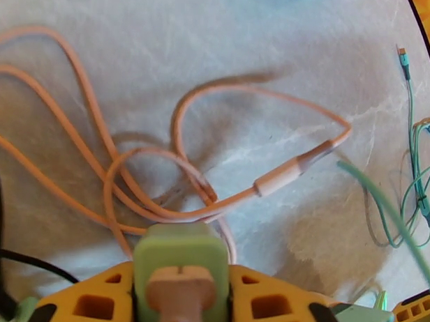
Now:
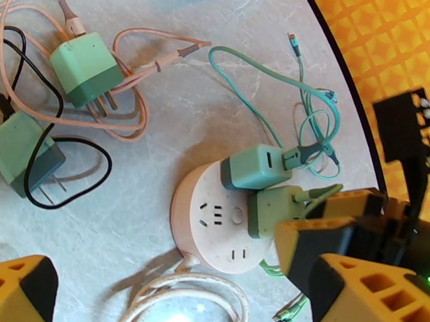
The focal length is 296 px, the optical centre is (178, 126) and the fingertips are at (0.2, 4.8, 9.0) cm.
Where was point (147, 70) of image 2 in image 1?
[240, 198]
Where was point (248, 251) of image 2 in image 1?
out of view
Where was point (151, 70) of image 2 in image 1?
[247, 197]
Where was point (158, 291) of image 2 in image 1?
out of view
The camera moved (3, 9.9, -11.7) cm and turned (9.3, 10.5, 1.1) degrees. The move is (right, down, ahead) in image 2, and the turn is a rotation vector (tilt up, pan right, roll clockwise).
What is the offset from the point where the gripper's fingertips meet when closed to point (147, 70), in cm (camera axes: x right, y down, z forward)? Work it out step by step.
Same point in image 1: (240, 198)
Lens distortion: small
Without the rotation = (240, 198) rotated by (-9.3, -10.5, -1.1) degrees = (188, 249)
Shift in y = 249 - 70 = 179 px
Pixels from centre = 249 - 126 = 123 px
Depth = (focal length * move down - pixels from centre * move ahead) / shift = (296 * 9.9 - 123 * (-11.7)) / 179 = (2930.4 - (-1439.1)) / 179 = 4369.5 / 179 = 24.4 cm
Right of the camera ~ -2.6 cm
Down from the camera ~ -4.8 cm
Offset = (right, down, depth) - fingertips = (-2.6, -4.8, 24.4) - (0.2, 4.8, 9.0) = (-2.8, -9.6, 15.4) cm
Between the fingers? no
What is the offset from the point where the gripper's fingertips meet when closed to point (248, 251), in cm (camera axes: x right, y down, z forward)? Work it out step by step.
Same point in image 1: out of view, so can't triangulate
Depth ~ 23.2 cm
Right of the camera ~ 6.1 cm
Down from the camera ~ 10.8 cm
Offset = (right, down, depth) - fingertips = (6.1, 10.8, 23.2) - (0.2, 4.8, 9.0) = (5.9, 6.0, 14.2) cm
Between the fingers? no
